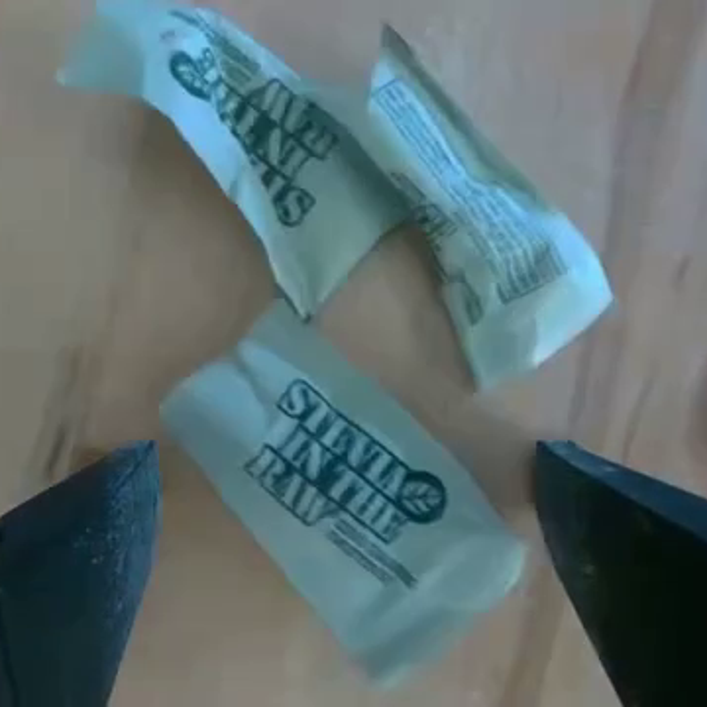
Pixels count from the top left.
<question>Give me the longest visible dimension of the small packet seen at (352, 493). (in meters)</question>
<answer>0.056</answer>
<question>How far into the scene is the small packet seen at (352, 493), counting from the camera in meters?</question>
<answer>0.098</answer>
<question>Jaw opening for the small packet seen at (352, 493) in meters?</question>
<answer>0.030</answer>
